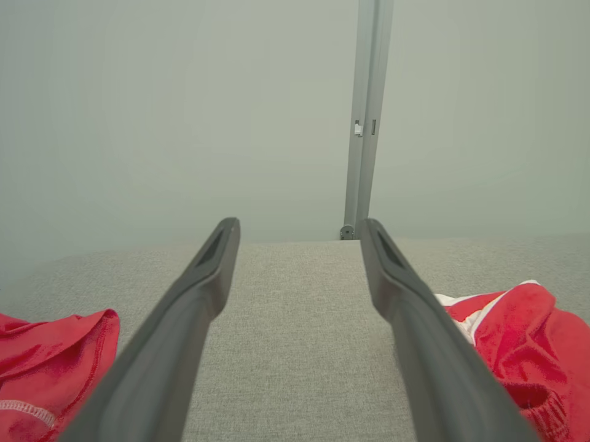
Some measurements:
[request] Measure pixel (246,165) to pixel (271,23), straight line. (in centimeters) Roughly is fine. Don't use digits.
[reply] twenty-nine centimetres
[request] Measure pixel (519,205) to pixel (185,79), straight line. (in centimeters) Roughly is fine. Don't use digits.
[reply] eighty-eight centimetres
[request] Measure pixel (375,205) to pixel (252,406), straight line. (in centimeters) Roughly is fine. Don't use digits.
[reply] sixty-three centimetres
